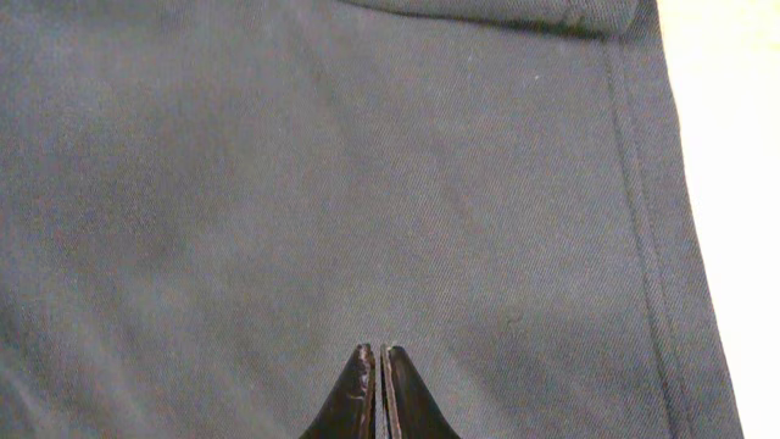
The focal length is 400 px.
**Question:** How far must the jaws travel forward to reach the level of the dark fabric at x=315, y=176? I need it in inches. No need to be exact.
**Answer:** 3 in

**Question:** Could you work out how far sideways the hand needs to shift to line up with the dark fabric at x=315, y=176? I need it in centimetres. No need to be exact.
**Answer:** left by 3 cm

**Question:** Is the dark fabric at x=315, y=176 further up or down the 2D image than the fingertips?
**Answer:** up

